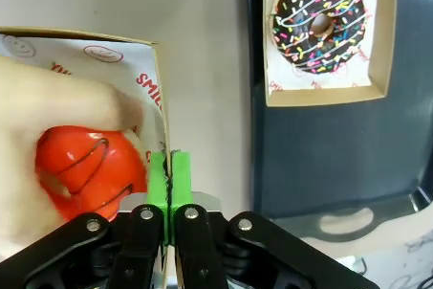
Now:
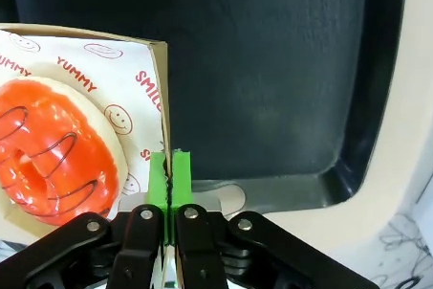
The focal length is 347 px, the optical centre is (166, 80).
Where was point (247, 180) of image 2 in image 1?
[374, 203]
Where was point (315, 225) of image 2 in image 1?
[402, 225]
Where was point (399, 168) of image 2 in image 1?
out of view
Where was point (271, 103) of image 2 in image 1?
[395, 158]
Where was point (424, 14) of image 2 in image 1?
out of view
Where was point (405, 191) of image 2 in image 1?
out of view
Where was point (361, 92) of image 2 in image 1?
out of view
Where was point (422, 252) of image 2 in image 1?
out of view
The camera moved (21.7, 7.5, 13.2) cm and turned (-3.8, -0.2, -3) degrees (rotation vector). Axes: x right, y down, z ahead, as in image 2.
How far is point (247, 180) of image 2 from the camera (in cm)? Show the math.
Match in image 1: (374, 203)
Lens distortion: too large to triangulate
Depth ≈ 28.7 cm
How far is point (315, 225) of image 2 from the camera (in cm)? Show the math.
Match in image 1: (402, 225)
Lens distortion: too large to triangulate
Depth ≈ 31.6 cm
